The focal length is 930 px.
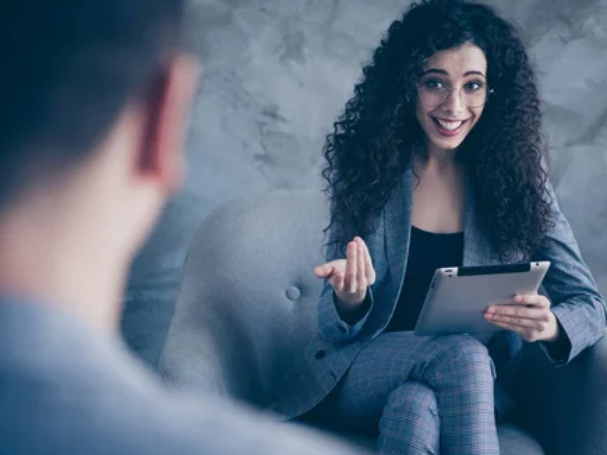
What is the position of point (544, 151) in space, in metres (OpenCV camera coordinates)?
(0.56, -0.18, 2.13)

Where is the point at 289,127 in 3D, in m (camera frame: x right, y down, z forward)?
(-0.04, -0.29, 2.71)

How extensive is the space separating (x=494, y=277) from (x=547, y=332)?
195 millimetres

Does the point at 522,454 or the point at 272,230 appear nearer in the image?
the point at 522,454

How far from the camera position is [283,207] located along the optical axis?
7.25ft

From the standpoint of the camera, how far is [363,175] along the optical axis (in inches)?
81.2

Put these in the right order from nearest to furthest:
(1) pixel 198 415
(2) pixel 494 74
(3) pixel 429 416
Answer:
(1) pixel 198 415, (3) pixel 429 416, (2) pixel 494 74

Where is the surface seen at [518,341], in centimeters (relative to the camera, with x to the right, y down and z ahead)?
(46, 24, 197)

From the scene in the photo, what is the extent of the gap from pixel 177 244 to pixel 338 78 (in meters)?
0.68

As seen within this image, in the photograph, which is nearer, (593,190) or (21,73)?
(21,73)

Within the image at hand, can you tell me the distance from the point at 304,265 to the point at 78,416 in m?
1.83

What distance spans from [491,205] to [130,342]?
1.27 meters

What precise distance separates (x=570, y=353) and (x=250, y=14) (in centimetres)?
140

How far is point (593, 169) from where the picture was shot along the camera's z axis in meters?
2.61

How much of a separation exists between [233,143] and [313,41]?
374 millimetres

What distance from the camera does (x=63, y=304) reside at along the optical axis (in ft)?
1.23

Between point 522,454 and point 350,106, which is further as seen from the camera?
point 350,106

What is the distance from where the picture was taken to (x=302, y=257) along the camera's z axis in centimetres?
218

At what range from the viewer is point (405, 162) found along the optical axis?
209 cm

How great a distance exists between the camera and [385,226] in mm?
2028

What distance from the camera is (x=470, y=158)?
2090mm

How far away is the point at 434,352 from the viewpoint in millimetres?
1747

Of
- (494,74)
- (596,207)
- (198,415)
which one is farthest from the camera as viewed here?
(596,207)
